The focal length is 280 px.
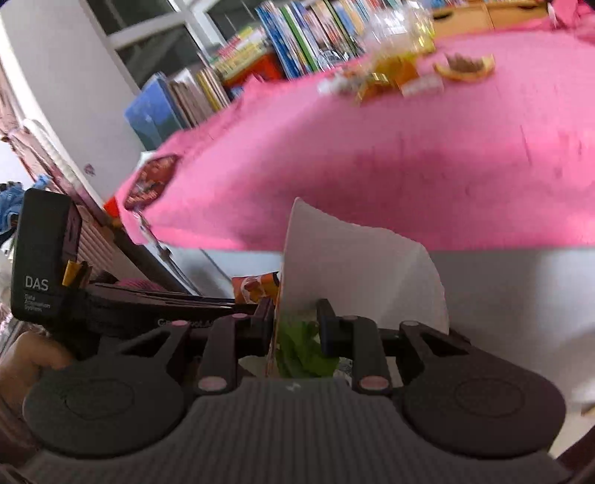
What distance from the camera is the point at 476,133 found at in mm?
131

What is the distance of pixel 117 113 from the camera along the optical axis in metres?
0.68

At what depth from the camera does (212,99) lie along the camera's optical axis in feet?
2.57

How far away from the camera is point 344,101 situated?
32.5 centimetres

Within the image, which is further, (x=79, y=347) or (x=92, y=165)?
(x=92, y=165)

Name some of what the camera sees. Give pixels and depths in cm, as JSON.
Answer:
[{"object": "pink cloth", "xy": [409, 167], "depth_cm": 15.6}]

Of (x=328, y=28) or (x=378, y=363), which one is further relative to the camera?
(x=328, y=28)

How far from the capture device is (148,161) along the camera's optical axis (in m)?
0.53

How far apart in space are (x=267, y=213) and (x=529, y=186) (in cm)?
21.3

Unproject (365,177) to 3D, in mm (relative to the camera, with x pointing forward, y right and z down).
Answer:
(177, 46, -41)

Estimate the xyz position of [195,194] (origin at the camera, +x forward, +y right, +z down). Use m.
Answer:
(0.322, -0.122, -0.055)

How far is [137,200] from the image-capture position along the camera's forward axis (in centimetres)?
43.5

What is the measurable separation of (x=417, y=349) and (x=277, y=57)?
2.811 ft

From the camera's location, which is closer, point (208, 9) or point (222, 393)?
point (222, 393)

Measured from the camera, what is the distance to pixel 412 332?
0.261 ft

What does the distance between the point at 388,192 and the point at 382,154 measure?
25 mm

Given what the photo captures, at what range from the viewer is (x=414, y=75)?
0.24 meters

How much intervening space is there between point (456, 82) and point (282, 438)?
0.29 m
